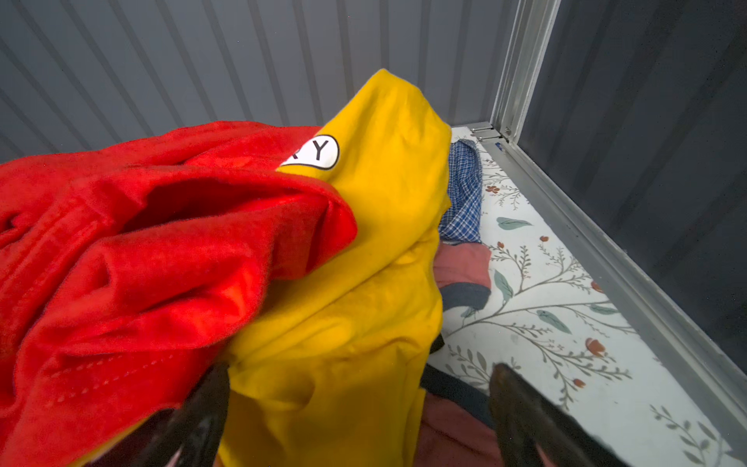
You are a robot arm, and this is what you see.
For the fingertips to be even with the pink cloth at 463,261, the arm must advance twelve centimetres.
